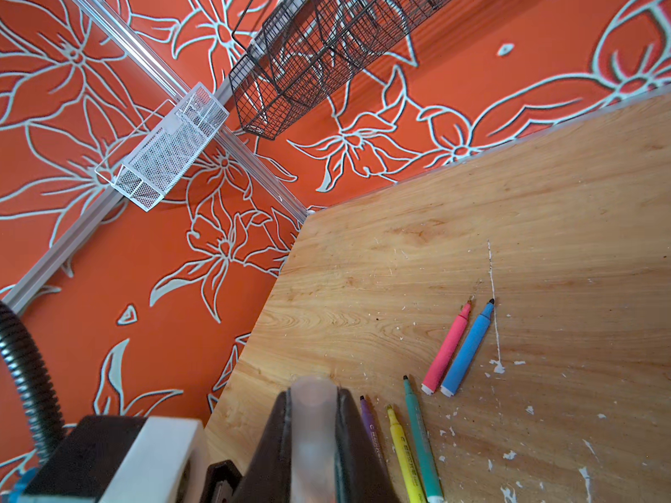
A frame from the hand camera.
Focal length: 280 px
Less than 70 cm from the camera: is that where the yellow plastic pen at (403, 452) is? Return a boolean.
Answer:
True
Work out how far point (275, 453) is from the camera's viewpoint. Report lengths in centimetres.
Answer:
That's 6.7 cm.
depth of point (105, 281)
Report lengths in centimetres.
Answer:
Maybe 55.1 cm.
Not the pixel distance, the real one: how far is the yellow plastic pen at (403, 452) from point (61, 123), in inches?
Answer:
Estimated: 31.7 in.
